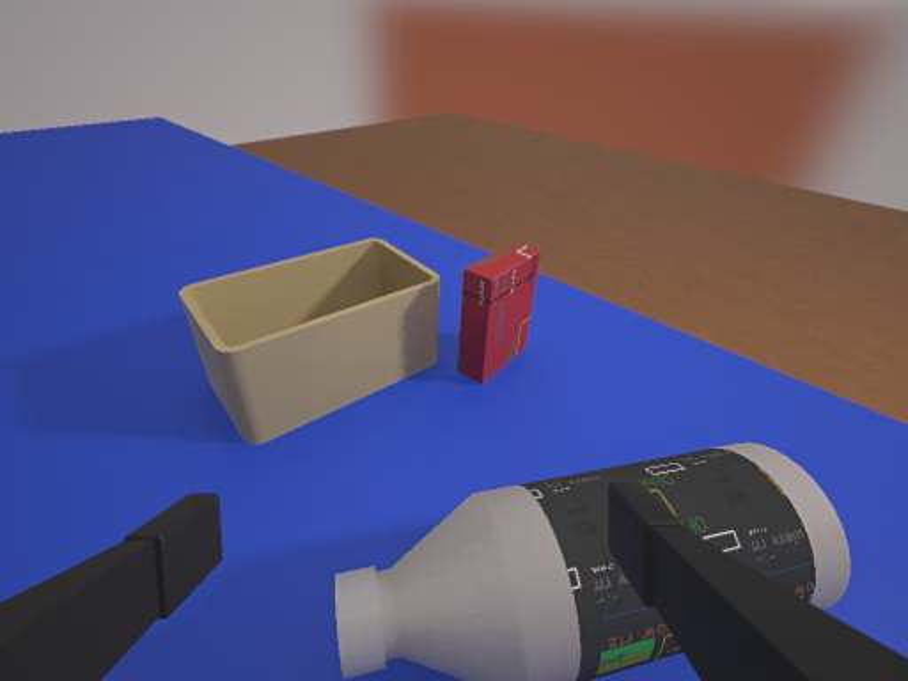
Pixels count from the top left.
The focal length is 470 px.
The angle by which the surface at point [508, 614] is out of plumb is 42°.
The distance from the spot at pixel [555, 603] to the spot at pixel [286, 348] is 17 cm.
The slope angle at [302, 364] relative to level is 90°.
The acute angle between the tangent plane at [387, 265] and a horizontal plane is 90°.
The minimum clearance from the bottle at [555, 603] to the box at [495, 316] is 11 cm.
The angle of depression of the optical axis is 35°.
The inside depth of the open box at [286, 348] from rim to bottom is 6 cm.
